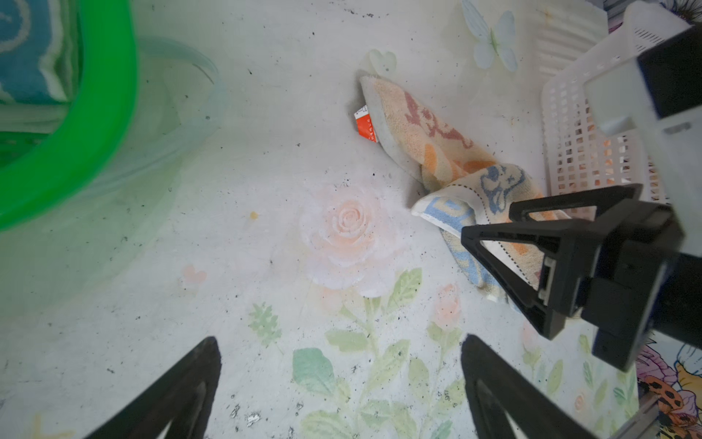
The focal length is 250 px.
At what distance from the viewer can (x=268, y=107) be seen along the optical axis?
0.21m

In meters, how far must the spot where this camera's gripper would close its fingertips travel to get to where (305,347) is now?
0.14

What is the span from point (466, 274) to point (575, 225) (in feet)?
0.56

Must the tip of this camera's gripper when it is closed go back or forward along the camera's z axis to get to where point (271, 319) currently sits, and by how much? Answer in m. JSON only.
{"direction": "forward", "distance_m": 0.111}

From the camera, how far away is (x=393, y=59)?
264 millimetres

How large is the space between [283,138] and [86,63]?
129 millimetres

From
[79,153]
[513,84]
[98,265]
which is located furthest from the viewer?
[513,84]

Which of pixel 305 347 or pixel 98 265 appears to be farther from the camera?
pixel 305 347

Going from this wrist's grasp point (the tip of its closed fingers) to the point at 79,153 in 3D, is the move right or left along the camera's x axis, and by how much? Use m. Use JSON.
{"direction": "left", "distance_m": 0.095}

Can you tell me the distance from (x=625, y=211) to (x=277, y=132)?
9.19 inches

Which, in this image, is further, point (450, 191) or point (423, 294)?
point (423, 294)

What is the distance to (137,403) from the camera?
0.212 ft

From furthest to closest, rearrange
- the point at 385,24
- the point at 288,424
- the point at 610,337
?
the point at 385,24, the point at 288,424, the point at 610,337

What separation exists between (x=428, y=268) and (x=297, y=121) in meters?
0.20

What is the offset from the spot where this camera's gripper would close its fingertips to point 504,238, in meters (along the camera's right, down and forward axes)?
(0.109, -0.034, 0.071)

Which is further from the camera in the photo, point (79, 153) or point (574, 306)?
point (574, 306)

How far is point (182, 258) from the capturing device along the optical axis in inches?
7.15

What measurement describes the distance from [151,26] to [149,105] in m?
0.06

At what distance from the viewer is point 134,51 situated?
98mm

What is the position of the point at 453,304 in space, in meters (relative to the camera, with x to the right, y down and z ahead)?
(0.128, 0.100, 0.284)

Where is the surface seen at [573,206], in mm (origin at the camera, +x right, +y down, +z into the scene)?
(178, -3, 189)

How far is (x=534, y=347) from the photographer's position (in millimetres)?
341

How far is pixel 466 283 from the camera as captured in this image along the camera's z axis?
0.966 ft

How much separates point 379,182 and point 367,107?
0.07 metres

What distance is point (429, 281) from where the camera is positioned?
0.27m

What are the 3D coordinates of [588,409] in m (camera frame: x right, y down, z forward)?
(0.389, 0.292, 0.389)

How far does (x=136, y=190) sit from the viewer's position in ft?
0.56
